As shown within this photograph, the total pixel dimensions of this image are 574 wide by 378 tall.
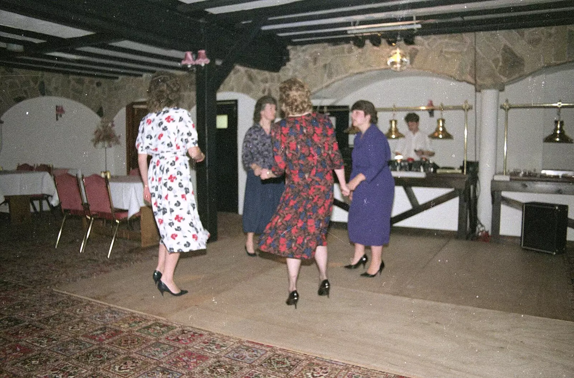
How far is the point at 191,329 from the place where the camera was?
3.00 meters

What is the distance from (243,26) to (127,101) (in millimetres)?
4799

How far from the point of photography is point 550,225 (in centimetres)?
518

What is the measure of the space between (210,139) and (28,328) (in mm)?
3303

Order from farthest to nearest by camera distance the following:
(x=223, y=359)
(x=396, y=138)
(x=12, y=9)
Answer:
(x=396, y=138) → (x=12, y=9) → (x=223, y=359)

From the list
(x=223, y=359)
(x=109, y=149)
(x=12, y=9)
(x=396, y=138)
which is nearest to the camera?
(x=223, y=359)

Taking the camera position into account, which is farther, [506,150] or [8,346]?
[506,150]

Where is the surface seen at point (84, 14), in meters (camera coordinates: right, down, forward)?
(-1.90, -1.63, 4.26)

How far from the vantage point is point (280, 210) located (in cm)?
327

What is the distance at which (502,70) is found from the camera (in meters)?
6.15

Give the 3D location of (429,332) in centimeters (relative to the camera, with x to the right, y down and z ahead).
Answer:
(92, 92, 291)

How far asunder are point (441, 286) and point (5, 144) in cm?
888

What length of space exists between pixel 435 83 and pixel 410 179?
2.68 meters

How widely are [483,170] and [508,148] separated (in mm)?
1317

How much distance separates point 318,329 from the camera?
9.73 feet

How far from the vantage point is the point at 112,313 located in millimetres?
3299

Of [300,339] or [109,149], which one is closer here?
[300,339]

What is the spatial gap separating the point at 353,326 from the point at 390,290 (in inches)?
33.8

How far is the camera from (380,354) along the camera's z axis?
2611mm

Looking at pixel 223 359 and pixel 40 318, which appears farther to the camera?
pixel 40 318

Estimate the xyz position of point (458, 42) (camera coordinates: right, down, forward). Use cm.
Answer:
(240, -205, 637)

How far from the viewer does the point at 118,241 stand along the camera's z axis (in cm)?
592

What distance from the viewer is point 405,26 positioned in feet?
20.1
